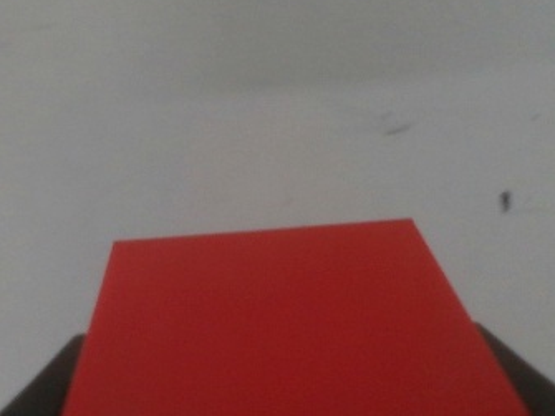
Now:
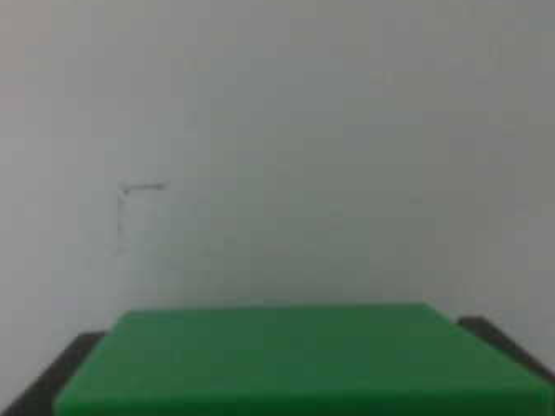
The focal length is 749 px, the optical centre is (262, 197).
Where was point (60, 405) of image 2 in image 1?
on the gripper
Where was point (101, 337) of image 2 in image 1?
on the gripper
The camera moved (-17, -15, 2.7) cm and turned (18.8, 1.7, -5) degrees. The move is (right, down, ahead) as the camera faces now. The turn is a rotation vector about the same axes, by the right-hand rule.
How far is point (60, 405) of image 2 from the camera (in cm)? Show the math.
Match in image 1: it moves with the camera, so can't triangulate
Depth by eye ≈ 8.5 cm
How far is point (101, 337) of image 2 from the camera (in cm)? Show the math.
Match in image 1: it moves with the camera, so can't triangulate
Depth by eye ≈ 12.1 cm
